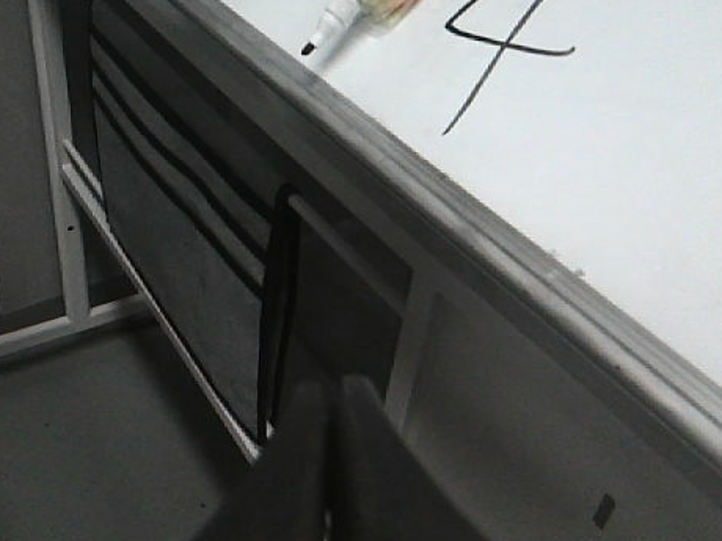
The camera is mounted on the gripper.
### Depth reading at the point at (448, 22)?
1) 385 millimeters 2) 247 millimeters 3) 159 millimeters
1)

### In terms of depth, which comes first from the camera: the point at (476, 132) or the point at (554, 527)?
1) the point at (476, 132) 2) the point at (554, 527)
1)

### Can you see whether the point at (433, 350) or the point at (98, 518) is farther from the camera?
1) the point at (98, 518) 2) the point at (433, 350)
1)

### In this photo, does the point at (79, 5) lie less than 1900 millimeters from the point the shot was taken from?
1) Yes 2) No
1)

### How far is the point at (110, 195) from where the picture was taken?
1) 2756 millimeters 2) 1599 millimeters 3) 927 millimeters 4) 538 millimeters
3)

